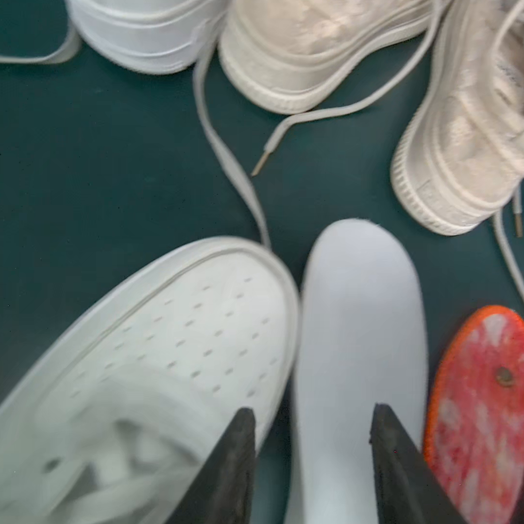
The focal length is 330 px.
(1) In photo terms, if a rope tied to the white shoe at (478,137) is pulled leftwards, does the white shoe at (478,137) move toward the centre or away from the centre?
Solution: toward the centre
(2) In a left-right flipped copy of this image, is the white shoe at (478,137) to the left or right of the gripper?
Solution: left
